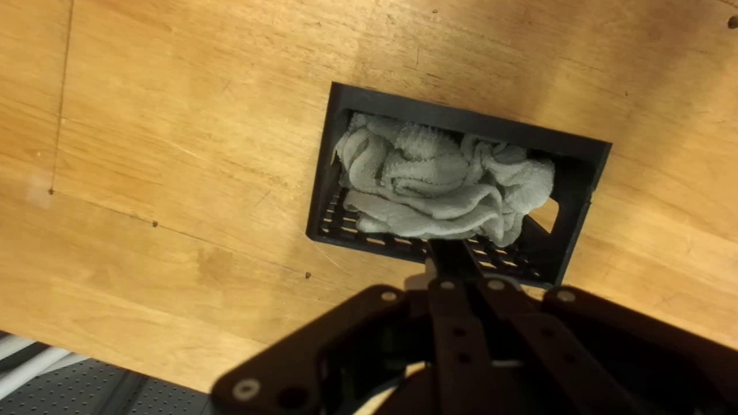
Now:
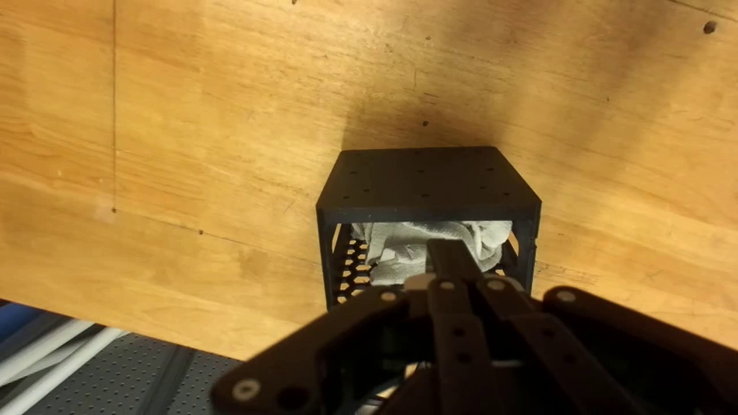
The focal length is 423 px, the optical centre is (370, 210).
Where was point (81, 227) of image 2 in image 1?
[7, 211]
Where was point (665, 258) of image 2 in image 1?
[683, 279]
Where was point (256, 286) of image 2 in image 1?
[216, 294]
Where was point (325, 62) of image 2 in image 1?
[318, 30]
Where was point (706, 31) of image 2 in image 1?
[730, 26]
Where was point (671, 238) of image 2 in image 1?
[690, 256]
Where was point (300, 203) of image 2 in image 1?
[276, 194]
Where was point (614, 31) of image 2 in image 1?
[635, 18]
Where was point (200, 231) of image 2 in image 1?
[154, 223]
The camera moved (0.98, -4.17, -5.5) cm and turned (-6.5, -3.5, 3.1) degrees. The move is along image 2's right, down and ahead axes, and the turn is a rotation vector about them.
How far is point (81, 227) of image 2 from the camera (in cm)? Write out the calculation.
Match in image 1: (7, 211)
Lens distortion: small
Without the rotation = (7, 211) rotated by (6.5, 3.5, -3.1) degrees = (48, 182)
Parallax in y = 182 - 227 = -45 px
Pixels from centre = 182 - 210 = -28 px
Depth = (focal length * move down - pixels from centre * move ahead) / parallax = (423 * (-4.17) - (-28) * (-5.5)) / (-45) = (-1763.91 - 154) / (-45) = -1917.91 / (-45) = 42.6 cm
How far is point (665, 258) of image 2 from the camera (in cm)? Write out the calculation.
Match in image 1: (683, 279)
Lens distortion: small
Without the rotation = (683, 279) rotated by (6.5, 3.5, -3.1) degrees = (724, 214)
Parallax in x = 724 - 665 = 59 px
Pixels from centre = 724 - 370 = 354 px
Depth = (focal length * move right - pixels from centre * move ahead) / parallax = (423 * 0.98 - 354 * (-5.5)) / 59 = (414.54 - (-1947)) / 59 = 2361.54 / 59 = 40.0 cm
